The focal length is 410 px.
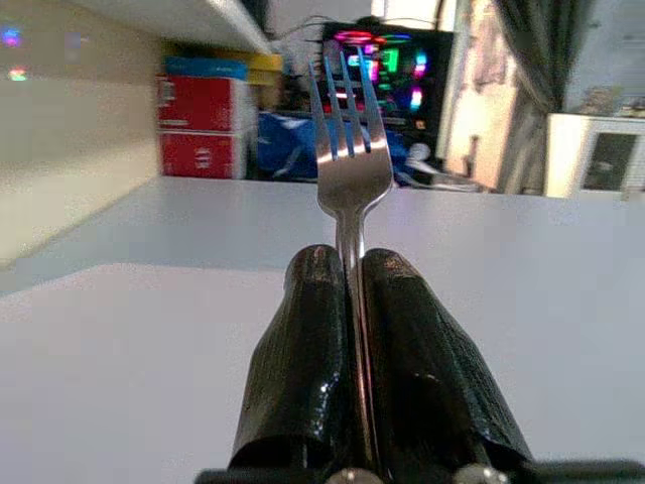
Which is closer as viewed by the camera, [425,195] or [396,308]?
[396,308]

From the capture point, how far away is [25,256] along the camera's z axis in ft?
1.39

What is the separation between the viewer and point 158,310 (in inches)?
13.26

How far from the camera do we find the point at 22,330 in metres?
0.29

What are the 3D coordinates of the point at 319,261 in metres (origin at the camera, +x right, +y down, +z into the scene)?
(-0.001, 0.005, 0.087)

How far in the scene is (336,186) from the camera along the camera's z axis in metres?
0.12

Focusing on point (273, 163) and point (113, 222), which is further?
point (273, 163)

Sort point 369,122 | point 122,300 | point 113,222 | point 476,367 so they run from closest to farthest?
point 476,367, point 369,122, point 122,300, point 113,222

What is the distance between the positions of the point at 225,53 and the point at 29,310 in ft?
2.60

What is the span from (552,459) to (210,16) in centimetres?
62.8

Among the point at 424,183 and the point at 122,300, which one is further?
the point at 424,183

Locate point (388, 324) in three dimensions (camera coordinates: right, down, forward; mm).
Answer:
(11, 14, 69)

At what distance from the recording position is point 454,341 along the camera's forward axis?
0.07m

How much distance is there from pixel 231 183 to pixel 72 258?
43.5 centimetres

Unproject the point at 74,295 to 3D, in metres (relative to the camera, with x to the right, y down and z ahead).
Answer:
(-0.215, 0.049, 0.351)

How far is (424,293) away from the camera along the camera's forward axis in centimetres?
7.5

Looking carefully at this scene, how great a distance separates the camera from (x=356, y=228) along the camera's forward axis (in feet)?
0.37

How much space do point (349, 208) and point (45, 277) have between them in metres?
0.38

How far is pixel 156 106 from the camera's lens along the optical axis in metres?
0.84

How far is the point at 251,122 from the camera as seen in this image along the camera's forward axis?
0.99 m

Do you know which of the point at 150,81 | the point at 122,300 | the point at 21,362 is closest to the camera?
the point at 21,362

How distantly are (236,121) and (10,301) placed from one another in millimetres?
608

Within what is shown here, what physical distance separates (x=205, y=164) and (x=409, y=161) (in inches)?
19.88
